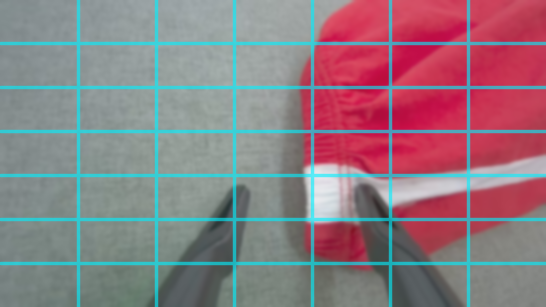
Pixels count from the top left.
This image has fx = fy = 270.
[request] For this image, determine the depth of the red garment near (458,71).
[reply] 0.123 m.
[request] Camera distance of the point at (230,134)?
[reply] 0.125 m.
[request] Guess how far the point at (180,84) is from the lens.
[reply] 0.133 m.
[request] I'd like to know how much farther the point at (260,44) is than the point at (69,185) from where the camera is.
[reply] 0.063 m.
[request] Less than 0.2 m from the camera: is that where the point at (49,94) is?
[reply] Yes.
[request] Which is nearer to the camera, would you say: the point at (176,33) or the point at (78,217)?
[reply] The point at (78,217).
